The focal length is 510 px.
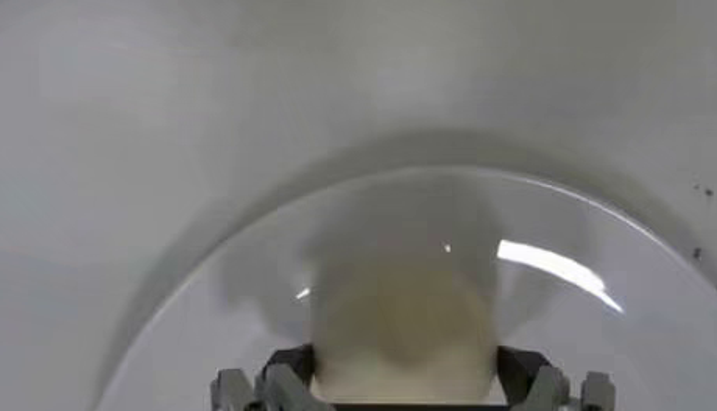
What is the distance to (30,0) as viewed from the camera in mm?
253

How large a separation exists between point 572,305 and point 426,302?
0.069 m

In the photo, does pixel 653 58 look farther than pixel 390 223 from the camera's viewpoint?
Yes

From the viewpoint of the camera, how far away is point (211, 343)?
22.5 cm

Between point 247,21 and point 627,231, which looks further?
point 247,21

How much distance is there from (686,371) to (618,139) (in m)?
0.116

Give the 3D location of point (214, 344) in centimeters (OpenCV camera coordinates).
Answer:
(-6.3, 6.2, 22.5)

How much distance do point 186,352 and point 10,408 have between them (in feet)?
0.298

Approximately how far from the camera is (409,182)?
220mm

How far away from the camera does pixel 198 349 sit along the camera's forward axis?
22.4 centimetres

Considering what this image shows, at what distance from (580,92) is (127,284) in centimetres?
23.9

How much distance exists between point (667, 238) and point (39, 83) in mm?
314

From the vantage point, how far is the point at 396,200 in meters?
0.223

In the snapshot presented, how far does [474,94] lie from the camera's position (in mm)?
252

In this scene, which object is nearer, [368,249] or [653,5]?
[368,249]

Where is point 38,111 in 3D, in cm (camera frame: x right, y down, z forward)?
(-15.0, -4.4, 24.8)

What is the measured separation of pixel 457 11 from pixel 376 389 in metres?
0.186

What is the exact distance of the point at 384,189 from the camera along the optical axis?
221 millimetres

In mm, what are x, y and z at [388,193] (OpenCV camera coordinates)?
(13, -5, 222)

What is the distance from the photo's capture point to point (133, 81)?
0.250 m

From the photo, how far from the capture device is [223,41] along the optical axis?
253 millimetres
